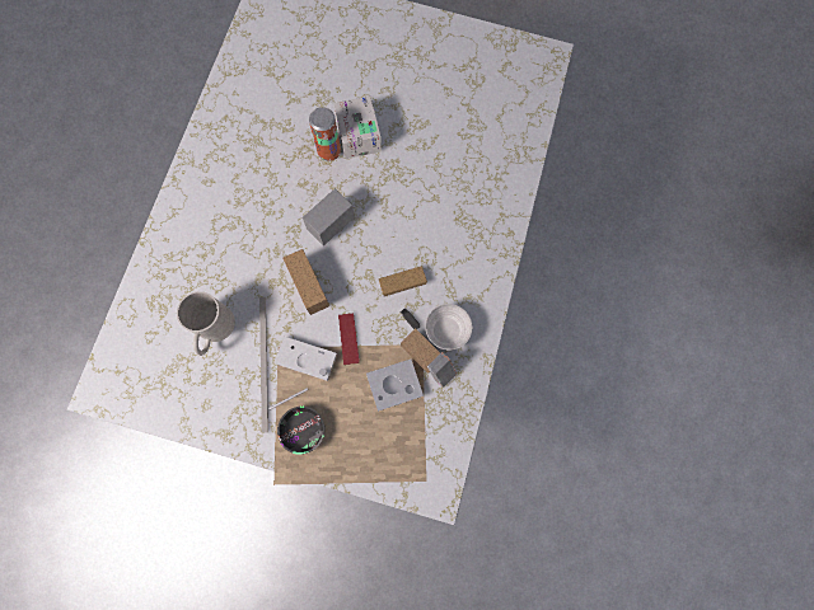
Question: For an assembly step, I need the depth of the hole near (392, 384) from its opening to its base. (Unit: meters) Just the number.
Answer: 0.017

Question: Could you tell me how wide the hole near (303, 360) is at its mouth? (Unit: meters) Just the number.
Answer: 0.029

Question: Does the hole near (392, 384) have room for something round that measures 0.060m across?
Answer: no

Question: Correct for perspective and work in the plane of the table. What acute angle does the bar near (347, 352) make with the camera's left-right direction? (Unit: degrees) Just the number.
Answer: 82

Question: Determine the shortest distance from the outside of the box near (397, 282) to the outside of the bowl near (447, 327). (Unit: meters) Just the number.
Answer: 0.065

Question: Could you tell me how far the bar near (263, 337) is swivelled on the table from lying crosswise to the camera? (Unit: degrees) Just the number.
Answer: 86

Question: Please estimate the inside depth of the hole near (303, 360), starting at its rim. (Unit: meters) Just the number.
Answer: 0.005

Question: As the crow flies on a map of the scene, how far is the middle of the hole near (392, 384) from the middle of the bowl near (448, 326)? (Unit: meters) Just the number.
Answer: 0.161

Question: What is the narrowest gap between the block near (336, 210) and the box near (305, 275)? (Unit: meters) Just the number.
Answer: 0.043

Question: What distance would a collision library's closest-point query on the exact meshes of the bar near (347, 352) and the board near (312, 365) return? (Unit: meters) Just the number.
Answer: 0.011

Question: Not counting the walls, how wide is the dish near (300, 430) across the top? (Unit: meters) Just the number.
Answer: 0.085

